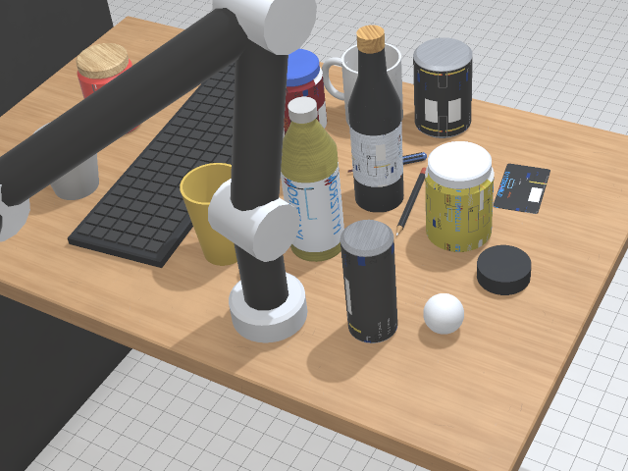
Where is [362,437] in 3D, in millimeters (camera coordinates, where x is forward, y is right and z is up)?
(1018, 48, -200)

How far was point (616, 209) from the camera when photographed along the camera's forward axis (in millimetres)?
1206

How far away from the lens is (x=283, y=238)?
3.351 feet

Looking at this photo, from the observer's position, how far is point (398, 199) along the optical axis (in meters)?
1.238

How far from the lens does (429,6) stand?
2.891 meters

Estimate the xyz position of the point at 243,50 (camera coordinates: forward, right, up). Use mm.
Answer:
(911, -62, 164)

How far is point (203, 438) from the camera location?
1.844 metres

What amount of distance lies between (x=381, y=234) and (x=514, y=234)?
0.803ft

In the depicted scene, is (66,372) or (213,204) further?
(66,372)

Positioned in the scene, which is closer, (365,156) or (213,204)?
(213,204)

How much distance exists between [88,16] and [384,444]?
94.0 centimetres

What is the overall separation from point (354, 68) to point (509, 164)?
0.246 metres

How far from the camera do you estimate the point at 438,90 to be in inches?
50.51

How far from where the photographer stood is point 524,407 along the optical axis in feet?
3.299

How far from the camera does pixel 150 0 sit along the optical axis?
120.21 inches

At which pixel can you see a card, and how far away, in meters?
(522, 188), 1.247 meters

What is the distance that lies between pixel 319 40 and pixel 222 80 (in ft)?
4.583

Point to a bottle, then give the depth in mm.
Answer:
(375, 128), 1154 mm

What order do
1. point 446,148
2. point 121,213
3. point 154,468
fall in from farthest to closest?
point 154,468 → point 121,213 → point 446,148
